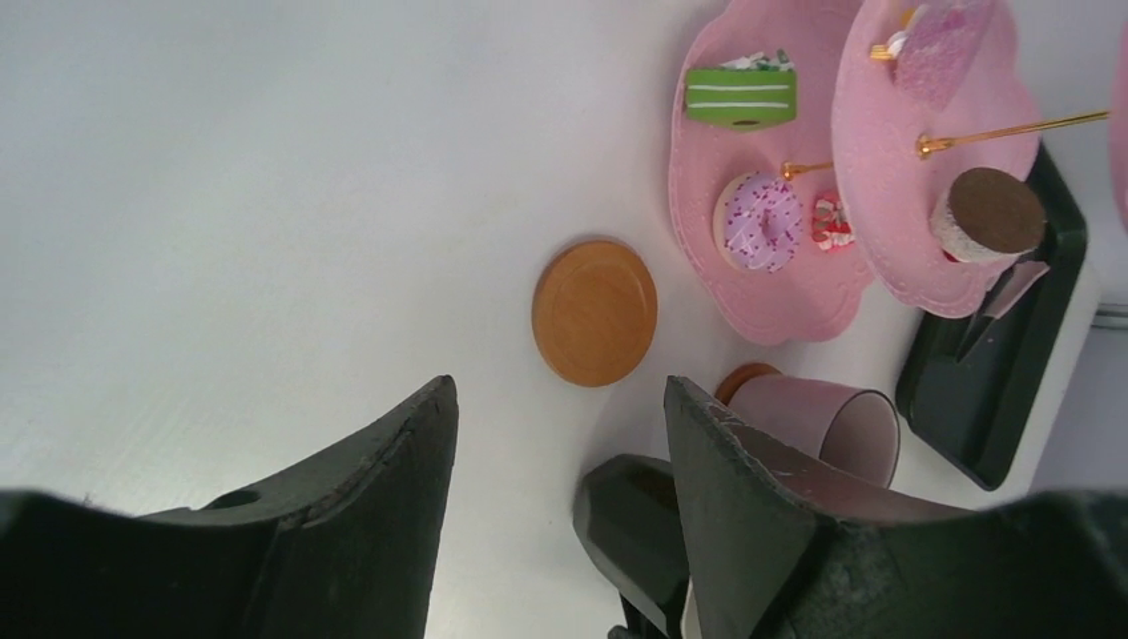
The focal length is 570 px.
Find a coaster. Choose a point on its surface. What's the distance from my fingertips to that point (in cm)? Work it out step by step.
Where the fingertips would meet: pixel (560, 390), depth ≈ 14.9 cm
Coaster: pixel (597, 296), depth ≈ 35.2 cm
Forward = object depth - fingertip depth = 35.2 - 14.9 = 20.3 cm
Right of the fingertips ≈ 2.1 cm
Down from the fingertips ≈ -3.4 cm
Total distance = sqrt(forward^2 + right^2 + down^2) = sqrt(20.3^2 + 2.1^2 + (-3.4)^2) = 20.7 cm
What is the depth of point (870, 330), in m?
0.51
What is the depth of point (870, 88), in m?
0.31
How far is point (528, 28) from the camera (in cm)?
31.4
